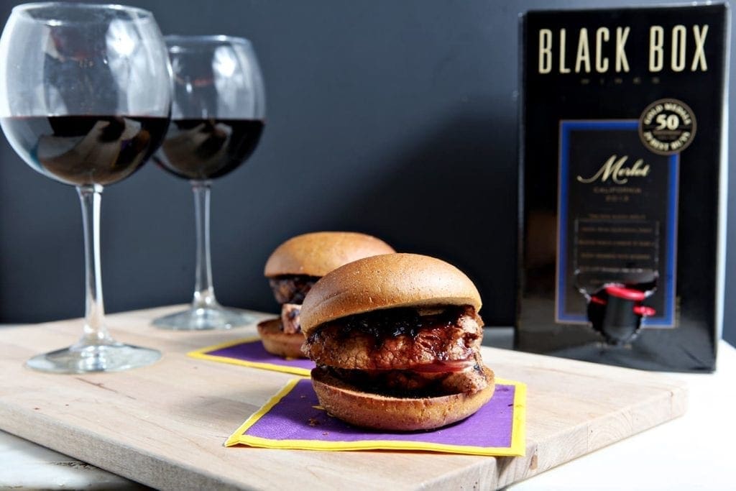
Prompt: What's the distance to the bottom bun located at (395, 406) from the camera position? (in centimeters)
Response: 66.4

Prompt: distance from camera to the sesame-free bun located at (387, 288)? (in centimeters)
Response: 67.5

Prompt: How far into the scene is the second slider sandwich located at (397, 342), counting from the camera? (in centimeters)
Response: 67.5

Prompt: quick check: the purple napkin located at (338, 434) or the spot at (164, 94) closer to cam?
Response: purple napkin located at (338, 434)

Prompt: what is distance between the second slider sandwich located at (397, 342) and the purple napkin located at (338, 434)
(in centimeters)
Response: 5.3

